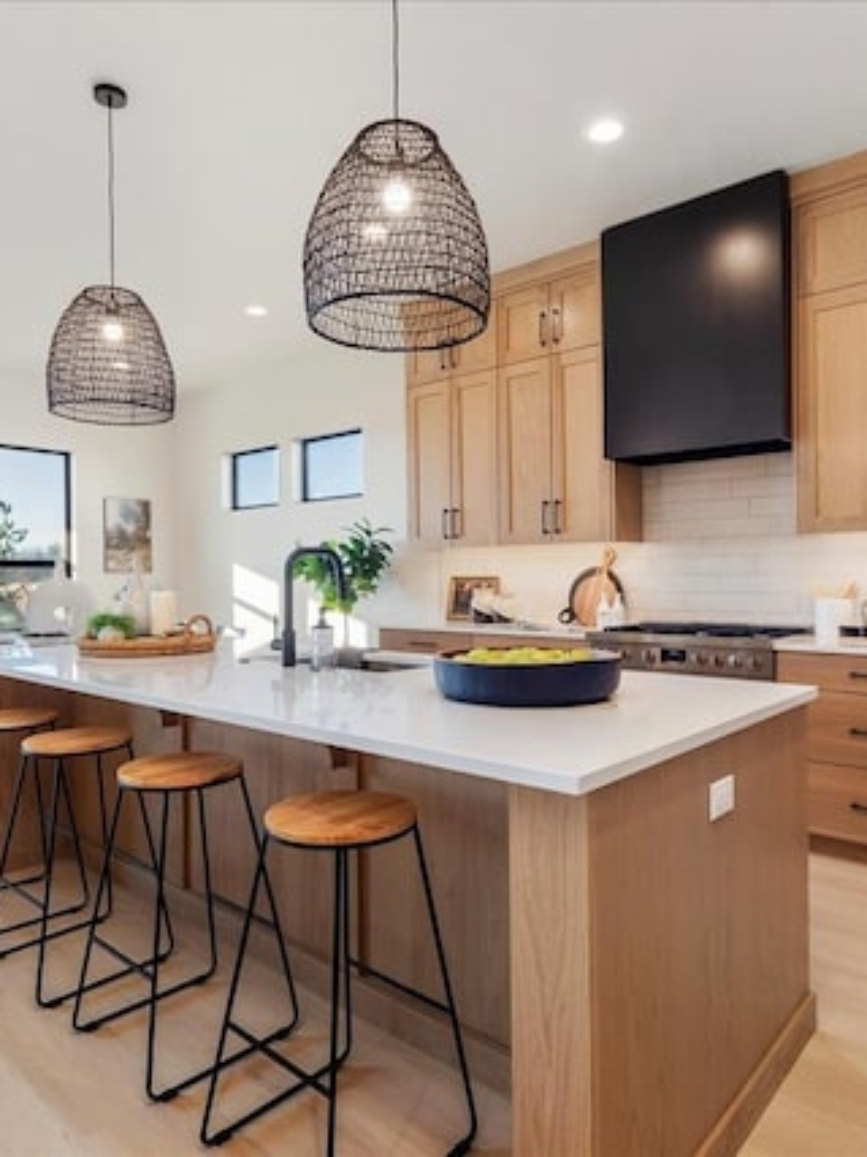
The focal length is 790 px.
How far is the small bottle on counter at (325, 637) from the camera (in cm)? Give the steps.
Edges: (323, 610), (323, 670)
Actual size ≈ 18.9 cm
Apparent size = 670 − 610 = 60 px
Depth = focal length × actual size / apparent size = 790 × 18.9 / 60 = 248.8 cm
